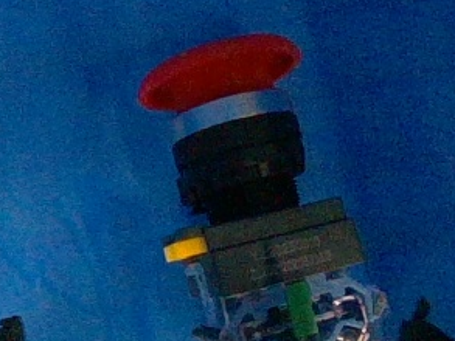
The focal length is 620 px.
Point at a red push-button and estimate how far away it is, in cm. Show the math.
Location: (238, 73)
Edge pixels: (139, 93), (299, 48)
Apparent span = √((299 − 139)² + (93 − 48)²) = 166 px
Actual span ≈ 4.1 cm
Distance = focal length × actual span ÷ apparent span = 620 × 4.1 ÷ 166 = 15.3 cm
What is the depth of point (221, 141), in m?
0.14
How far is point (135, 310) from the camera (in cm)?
17.0
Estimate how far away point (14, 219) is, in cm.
17.6
